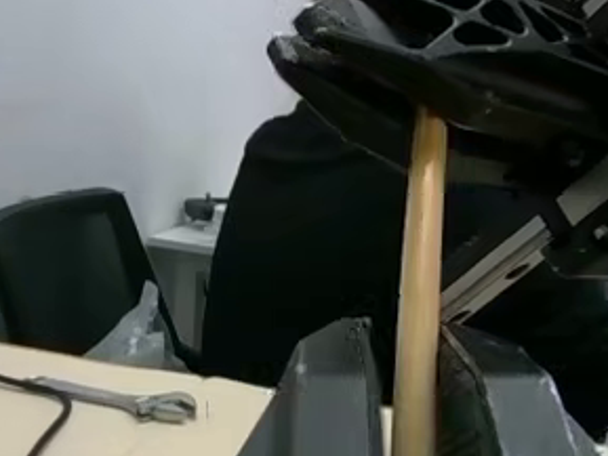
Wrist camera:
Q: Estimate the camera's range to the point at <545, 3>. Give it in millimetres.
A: 170 millimetres
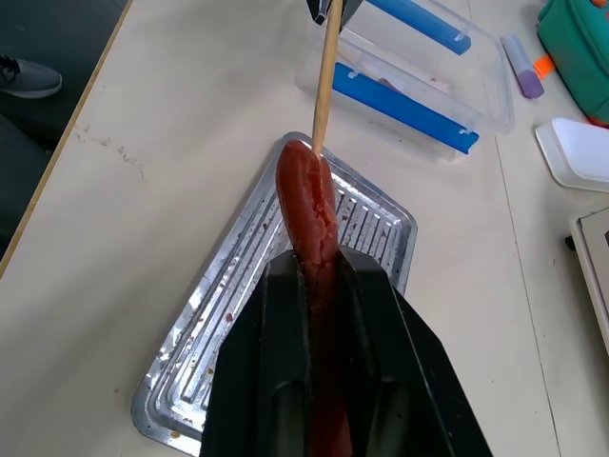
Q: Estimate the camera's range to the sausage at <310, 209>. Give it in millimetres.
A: 94 millimetres
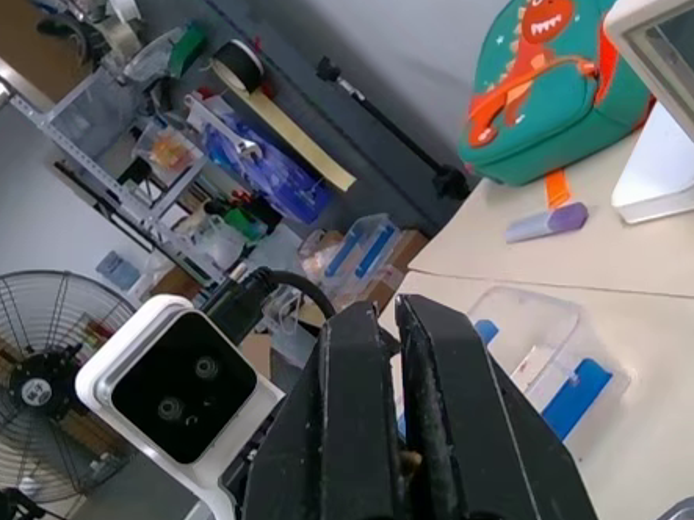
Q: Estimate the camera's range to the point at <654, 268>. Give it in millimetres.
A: 493 millimetres
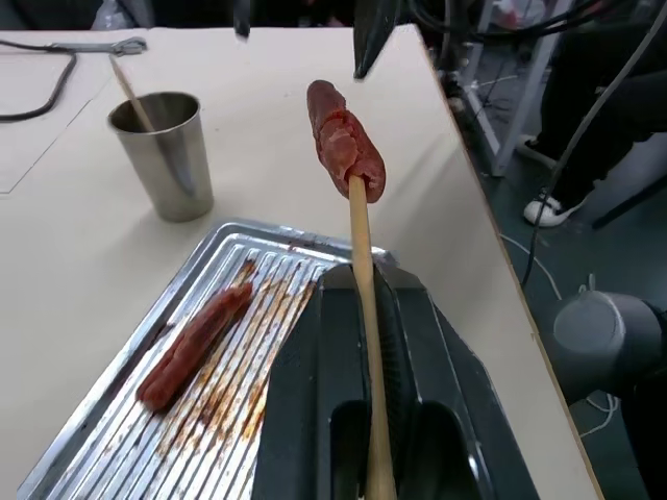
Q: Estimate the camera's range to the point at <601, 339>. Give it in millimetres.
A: 375 millimetres
